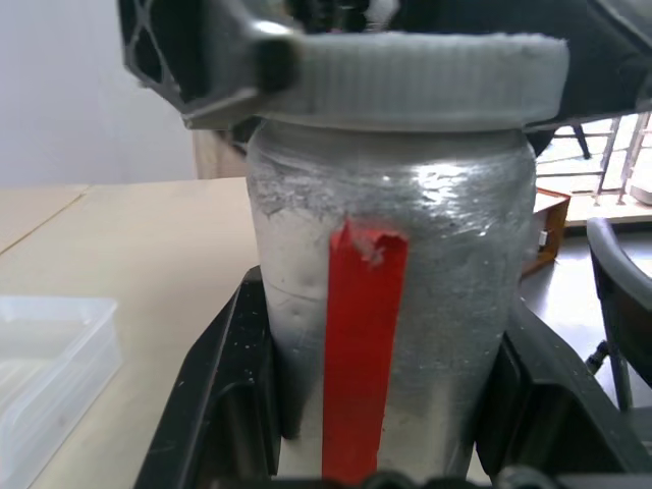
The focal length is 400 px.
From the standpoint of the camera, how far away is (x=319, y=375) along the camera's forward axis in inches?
2.46

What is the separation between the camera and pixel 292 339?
63 millimetres

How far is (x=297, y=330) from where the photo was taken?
61 mm

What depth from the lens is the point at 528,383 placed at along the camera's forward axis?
0.191ft

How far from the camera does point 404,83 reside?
51 mm

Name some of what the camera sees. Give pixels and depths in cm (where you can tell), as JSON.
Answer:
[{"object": "red strip", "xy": [361, 346], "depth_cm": 5.7}, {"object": "box", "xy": [47, 377]}]

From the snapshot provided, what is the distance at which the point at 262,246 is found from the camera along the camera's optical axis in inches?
2.45

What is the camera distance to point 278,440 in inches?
2.74

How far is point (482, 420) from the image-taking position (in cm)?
6.9

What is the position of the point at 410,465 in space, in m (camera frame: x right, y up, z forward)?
(0.014, -0.037, 0.068)

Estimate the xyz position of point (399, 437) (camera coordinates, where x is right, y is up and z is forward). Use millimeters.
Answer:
(12, -31, 65)

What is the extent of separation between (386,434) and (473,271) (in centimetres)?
3.0

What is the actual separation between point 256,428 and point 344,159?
0.139 feet

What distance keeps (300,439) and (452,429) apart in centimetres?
2.6

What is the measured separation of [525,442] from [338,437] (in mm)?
29
